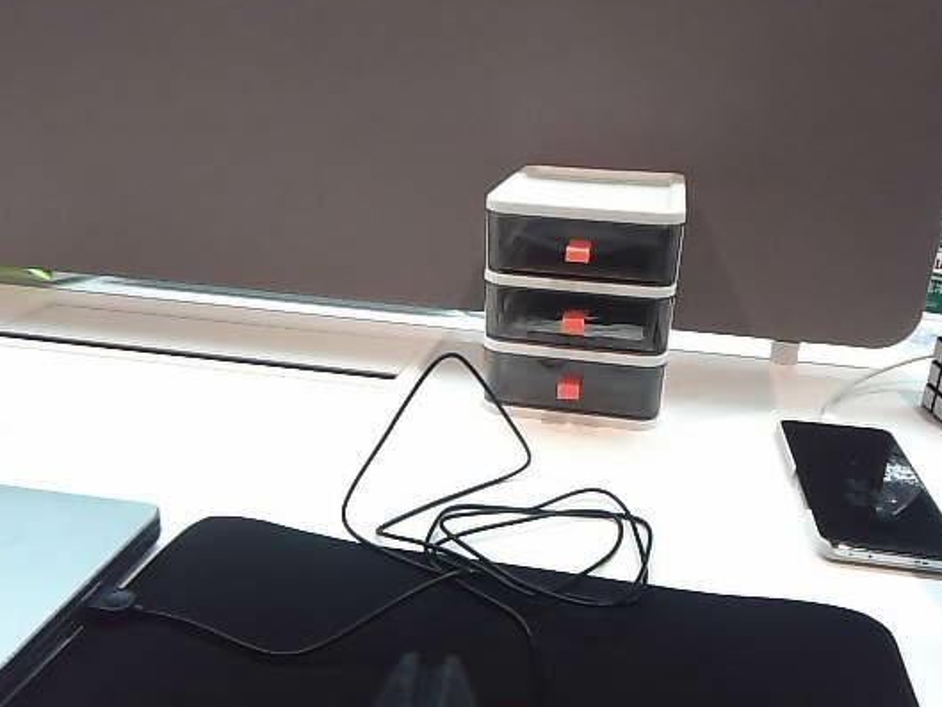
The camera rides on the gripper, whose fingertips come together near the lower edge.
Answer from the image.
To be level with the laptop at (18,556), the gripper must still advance 21cm.
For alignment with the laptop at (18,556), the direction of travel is left.
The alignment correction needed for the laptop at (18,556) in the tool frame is 22cm to the left and 19cm down.
